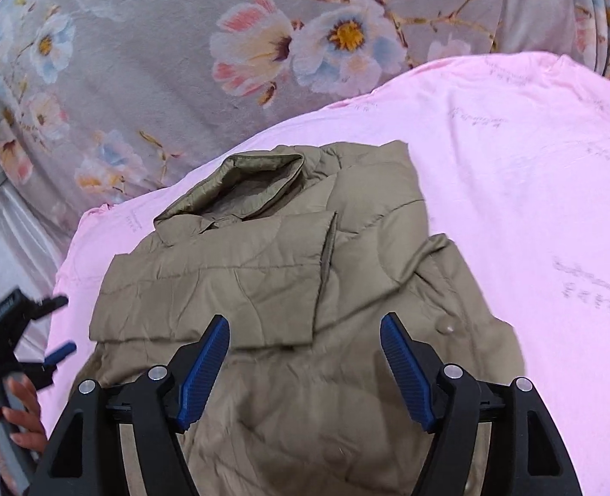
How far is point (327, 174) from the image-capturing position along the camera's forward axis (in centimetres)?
28.6

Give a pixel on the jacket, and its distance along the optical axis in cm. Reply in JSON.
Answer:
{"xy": [303, 392], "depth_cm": 15.1}

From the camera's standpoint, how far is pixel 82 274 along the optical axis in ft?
1.469

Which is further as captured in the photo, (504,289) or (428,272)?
(428,272)

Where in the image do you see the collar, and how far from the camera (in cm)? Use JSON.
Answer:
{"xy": [243, 182], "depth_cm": 36.0}

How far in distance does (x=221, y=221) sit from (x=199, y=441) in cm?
25.5

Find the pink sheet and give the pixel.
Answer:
[539,200]

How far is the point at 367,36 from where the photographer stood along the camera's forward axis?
1.216ft

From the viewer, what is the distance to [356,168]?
257 millimetres

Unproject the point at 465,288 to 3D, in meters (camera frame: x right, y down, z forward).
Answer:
(0.106, 0.026, 0.151)

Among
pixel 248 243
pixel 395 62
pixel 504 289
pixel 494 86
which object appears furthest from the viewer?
pixel 395 62

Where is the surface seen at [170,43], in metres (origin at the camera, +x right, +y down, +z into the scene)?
(-0.256, -0.389, 0.345)

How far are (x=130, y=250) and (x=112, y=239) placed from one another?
104 millimetres

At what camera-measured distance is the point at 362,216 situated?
0.689 feet

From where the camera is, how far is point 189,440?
147mm

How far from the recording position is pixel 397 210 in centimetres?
19.8

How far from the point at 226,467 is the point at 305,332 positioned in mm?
112

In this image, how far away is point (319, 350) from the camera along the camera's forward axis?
0.554 feet

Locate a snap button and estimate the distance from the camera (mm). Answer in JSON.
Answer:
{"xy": [446, 328], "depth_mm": 140}

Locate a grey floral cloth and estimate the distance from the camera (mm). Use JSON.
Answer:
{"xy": [217, 49], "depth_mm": 376}

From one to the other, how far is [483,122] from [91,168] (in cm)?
88.6

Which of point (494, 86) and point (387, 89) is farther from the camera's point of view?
point (387, 89)
